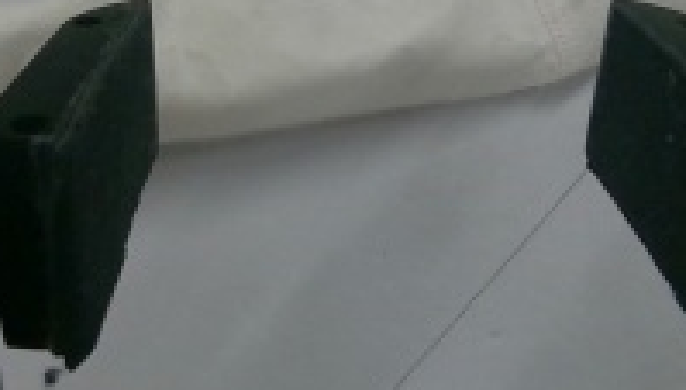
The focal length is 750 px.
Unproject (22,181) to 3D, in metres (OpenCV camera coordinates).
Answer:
(-0.032, -0.001, 0.075)

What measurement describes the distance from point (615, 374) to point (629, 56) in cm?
8.6

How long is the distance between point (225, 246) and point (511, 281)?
0.07m

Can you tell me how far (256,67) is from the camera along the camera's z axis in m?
0.18

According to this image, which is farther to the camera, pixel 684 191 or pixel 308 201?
pixel 308 201

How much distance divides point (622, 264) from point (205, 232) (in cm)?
9.6

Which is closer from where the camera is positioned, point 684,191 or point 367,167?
point 684,191

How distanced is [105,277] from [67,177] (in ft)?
0.06

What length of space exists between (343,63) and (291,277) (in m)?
0.05

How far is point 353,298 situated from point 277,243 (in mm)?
22

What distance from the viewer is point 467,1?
189 mm

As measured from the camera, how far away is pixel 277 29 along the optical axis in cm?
18.0

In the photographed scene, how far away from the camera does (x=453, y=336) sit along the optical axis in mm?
167

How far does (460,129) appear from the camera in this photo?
0.18 meters

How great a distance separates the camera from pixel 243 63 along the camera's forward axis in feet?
0.58

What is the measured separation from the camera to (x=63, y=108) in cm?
7.9

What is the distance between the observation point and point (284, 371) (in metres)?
0.17

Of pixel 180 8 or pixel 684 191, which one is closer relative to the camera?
pixel 684 191

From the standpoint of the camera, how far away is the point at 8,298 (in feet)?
0.27

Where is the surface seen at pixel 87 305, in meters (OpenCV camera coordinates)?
(-0.029, 0.012, 0.085)

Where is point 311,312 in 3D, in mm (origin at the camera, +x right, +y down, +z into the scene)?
(-7, 26, 169)
